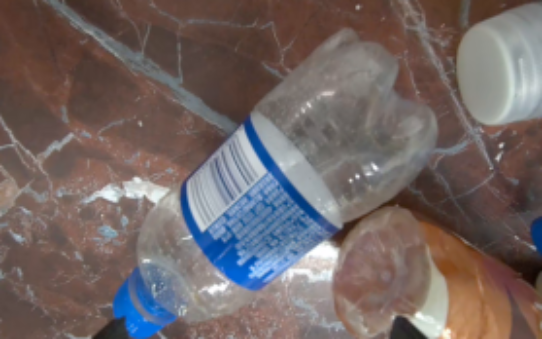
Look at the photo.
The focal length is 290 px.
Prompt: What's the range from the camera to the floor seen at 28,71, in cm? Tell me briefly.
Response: Looks like 14cm.

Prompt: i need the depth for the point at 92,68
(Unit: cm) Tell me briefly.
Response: It's roughly 14cm from the lens.

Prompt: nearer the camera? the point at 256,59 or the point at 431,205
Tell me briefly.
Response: It looks like the point at 256,59 is nearer.

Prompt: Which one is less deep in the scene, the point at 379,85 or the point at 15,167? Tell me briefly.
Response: The closer one is the point at 379,85.

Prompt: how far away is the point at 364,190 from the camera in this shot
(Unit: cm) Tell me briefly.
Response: Looks like 10cm.

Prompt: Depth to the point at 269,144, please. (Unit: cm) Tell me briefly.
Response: Depth: 9cm.

